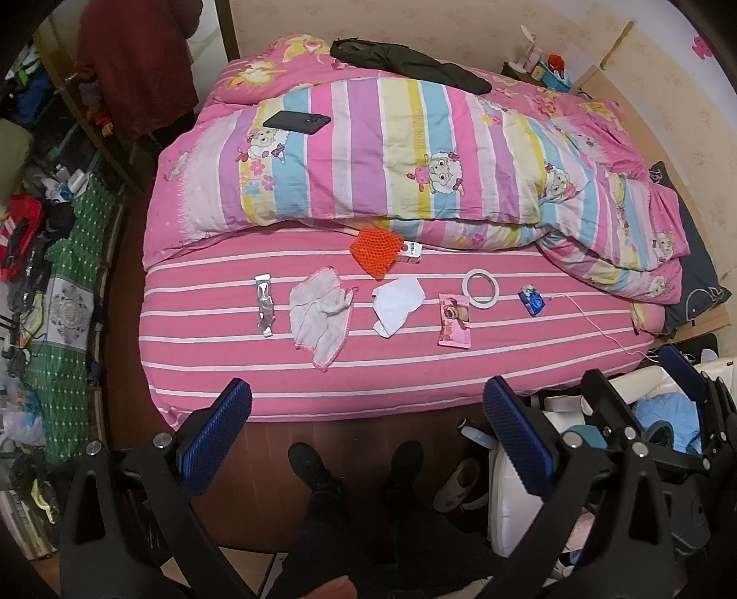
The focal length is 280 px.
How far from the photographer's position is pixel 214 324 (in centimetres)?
58.3

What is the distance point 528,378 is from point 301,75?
1.014 m

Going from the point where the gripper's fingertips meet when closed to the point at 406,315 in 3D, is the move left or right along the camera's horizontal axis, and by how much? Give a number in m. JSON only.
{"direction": "right", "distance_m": 0.086}

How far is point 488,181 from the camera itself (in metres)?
0.568

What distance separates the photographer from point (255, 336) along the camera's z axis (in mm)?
584

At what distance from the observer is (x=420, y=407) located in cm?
63.4

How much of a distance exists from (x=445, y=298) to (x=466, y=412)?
2.108 feet

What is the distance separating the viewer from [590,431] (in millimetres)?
491

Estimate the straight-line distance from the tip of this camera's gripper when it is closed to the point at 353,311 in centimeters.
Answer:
49.2

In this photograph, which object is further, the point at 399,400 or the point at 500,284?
the point at 500,284

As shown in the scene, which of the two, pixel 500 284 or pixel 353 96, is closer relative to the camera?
pixel 353 96

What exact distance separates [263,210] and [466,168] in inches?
18.30

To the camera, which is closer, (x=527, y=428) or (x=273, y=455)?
(x=527, y=428)

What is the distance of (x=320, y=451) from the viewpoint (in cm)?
95.8

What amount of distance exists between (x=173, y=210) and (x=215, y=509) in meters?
1.160

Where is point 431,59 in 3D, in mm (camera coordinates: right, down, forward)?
(195, -729, 612)

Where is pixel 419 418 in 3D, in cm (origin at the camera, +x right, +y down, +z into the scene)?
(20.3, 45.4, 102.4)

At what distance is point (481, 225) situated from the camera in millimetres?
623

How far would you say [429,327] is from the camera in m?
0.624

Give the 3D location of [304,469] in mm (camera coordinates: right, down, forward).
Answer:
(-225, 605, 872)

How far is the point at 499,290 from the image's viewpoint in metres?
0.658

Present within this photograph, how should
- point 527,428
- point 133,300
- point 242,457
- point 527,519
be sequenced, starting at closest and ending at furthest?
point 527,428
point 527,519
point 242,457
point 133,300

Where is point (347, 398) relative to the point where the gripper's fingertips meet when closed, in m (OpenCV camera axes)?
(-0.042, 0.174, 0.454)

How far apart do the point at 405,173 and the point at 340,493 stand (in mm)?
966

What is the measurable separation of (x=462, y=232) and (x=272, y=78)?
2.252ft

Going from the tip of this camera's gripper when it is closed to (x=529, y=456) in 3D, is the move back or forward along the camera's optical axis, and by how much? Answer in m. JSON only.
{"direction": "back", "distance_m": 0.056}

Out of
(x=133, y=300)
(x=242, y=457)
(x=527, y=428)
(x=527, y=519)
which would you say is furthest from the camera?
(x=133, y=300)
